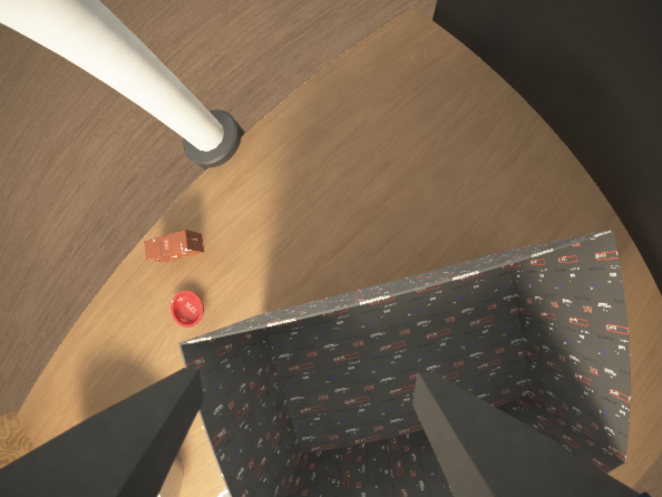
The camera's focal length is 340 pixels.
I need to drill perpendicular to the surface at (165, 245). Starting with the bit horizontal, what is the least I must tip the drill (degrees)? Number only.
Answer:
90
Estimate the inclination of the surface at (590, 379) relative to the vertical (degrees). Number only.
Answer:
0
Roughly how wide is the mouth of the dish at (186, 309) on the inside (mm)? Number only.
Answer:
45
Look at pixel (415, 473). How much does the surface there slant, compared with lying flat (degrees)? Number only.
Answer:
90
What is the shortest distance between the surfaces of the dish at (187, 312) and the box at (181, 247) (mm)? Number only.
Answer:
49
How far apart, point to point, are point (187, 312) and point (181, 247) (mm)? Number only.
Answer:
104
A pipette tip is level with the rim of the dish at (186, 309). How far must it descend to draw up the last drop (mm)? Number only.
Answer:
12
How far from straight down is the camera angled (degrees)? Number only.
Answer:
7
